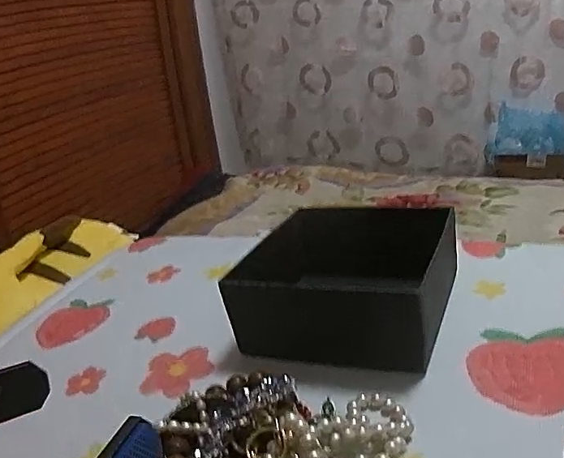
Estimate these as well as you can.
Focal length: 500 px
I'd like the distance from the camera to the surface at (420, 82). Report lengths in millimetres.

The depth is 2066 millimetres.

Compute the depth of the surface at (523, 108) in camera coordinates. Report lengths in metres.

I'd say 1.924 metres.

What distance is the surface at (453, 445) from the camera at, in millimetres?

218 millimetres from the camera.

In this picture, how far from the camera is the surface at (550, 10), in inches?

It's about 67.3 inches away.

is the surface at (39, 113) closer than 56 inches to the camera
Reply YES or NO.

YES

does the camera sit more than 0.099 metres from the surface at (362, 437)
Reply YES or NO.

YES

